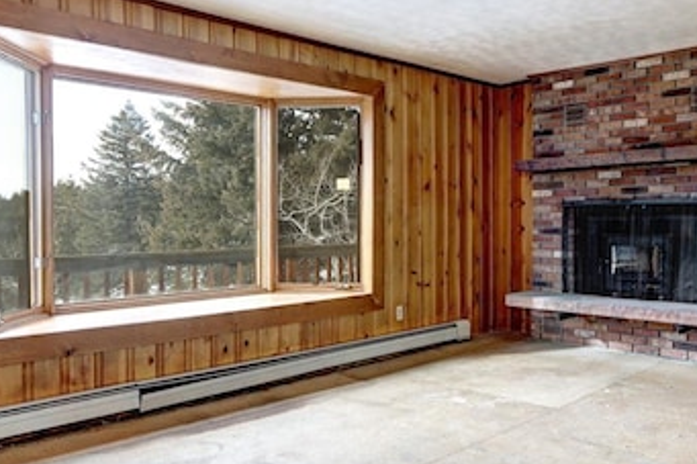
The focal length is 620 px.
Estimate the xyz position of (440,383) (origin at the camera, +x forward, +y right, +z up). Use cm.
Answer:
(427, 64, -103)

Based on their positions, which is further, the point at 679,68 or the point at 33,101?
the point at 679,68

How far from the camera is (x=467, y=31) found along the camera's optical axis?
433 cm

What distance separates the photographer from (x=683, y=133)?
4.81 metres

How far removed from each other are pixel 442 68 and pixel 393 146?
89 cm

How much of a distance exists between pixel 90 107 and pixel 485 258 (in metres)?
3.73

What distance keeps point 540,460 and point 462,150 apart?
340 cm

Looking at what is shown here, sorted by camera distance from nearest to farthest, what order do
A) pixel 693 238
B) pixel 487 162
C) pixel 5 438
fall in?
1. pixel 5 438
2. pixel 693 238
3. pixel 487 162

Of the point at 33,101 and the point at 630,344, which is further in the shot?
the point at 630,344

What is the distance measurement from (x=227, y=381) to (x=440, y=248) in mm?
2304

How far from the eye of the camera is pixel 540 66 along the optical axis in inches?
210

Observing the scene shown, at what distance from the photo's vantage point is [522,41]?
457 cm

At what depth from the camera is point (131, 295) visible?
14.1 feet

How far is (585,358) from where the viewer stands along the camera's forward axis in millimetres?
4941

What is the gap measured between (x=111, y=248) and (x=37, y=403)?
3.71 ft

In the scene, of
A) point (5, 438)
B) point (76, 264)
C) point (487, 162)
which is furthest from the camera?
point (487, 162)

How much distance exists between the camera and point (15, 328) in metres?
3.55

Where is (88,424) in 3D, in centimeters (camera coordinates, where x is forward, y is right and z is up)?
(357, -142, -105)

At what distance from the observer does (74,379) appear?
3.54 meters

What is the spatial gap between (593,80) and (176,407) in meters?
4.24

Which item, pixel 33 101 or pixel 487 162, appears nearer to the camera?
pixel 33 101

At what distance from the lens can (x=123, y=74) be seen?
13.7ft

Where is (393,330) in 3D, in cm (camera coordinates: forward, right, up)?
(519, 39, -81)
